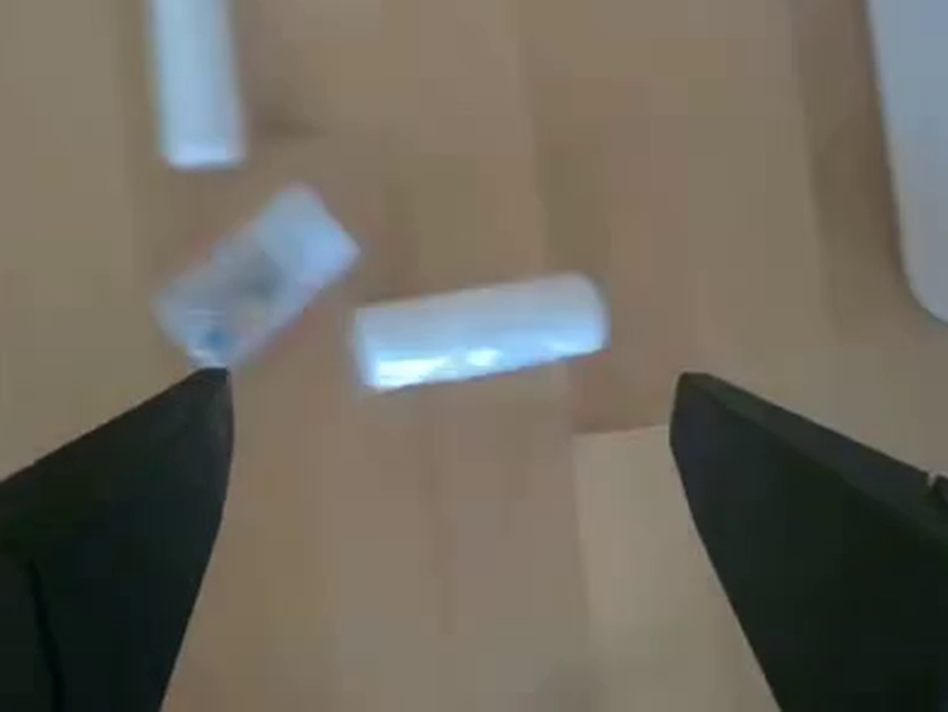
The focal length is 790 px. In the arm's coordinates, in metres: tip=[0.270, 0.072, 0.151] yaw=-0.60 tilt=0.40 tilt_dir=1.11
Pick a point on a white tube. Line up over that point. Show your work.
White tube: at (480, 328)
Going straight down, the gripper lands at: (440, 357)
Error right in the image ≈ 0.013 m
Error up in the image ≈ 0.010 m
Image right, in the arm's axes = (cos(yaw), sin(yaw)) = (cos(-0.60), sin(-0.60)) = (0.825, -0.565)
Image up, in the arm's axes = (-sin(yaw), cos(yaw)) = (0.565, 0.825)
Move = error right · image right + error up · image up = 0.013 · (0.825, -0.565) + 0.010 · (0.565, 0.825) = (0.016, 0.001) m
New position = tip + move = (0.270, 0.072) + (0.016, 0.001) = (0.286, 0.073) m
Distance to move = √(0.016² + 0.001²) = 0.016 m
Lined up before moving (within 0.02 m)? 0.016 < 0.02, so yes
